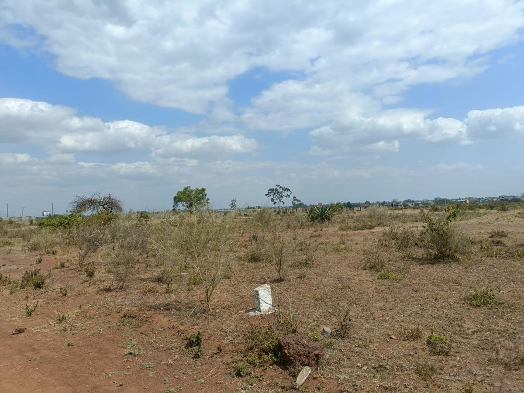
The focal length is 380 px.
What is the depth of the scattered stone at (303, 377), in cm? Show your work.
Edges: (308, 366), (296, 385)
Real size ≈ 26.4 cm
Size in pixels = √((308 − 296)² + (385 − 366)²) = 22 px
Distance = focal length × real size ÷ size in pixels = 380 × 26.4 ÷ 22 = 456.0 cm
